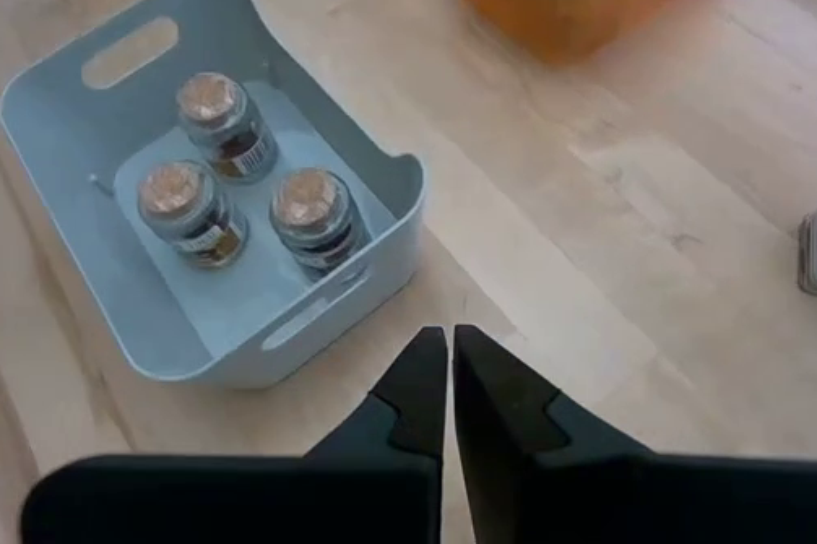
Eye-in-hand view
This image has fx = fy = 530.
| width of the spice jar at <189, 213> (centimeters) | 4 |
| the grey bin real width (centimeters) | 14 |
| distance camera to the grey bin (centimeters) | 28 |
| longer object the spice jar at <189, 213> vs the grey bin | grey bin |
